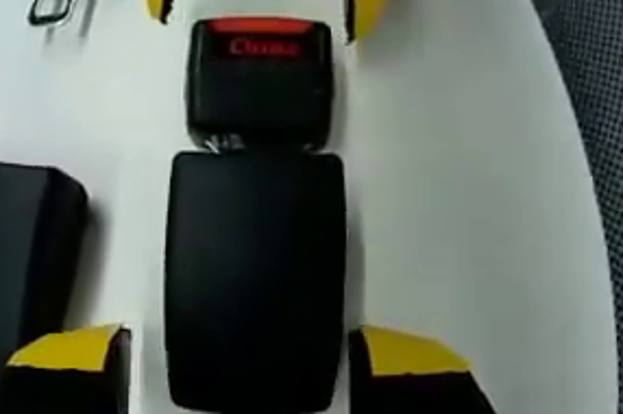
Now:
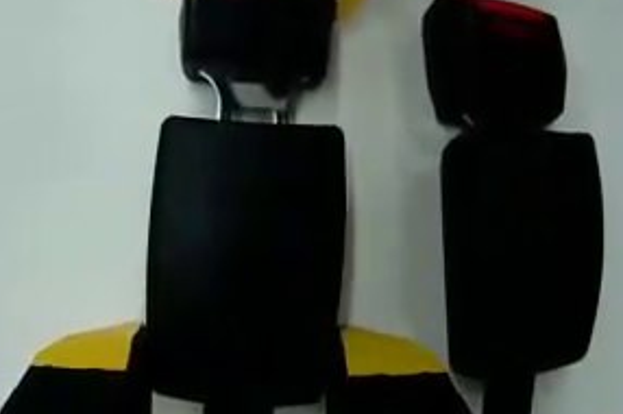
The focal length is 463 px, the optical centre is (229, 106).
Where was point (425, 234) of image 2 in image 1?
hidden
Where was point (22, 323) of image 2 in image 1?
out of view
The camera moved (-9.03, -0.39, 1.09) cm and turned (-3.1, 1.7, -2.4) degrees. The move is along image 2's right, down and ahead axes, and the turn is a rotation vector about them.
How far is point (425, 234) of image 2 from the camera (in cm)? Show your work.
Match in image 1: hidden, so can't triangulate
Estimated depth ~ 14.1 cm
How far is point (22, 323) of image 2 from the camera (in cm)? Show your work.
Match in image 1: out of view, so can't triangulate
Estimated depth ~ 12.8 cm
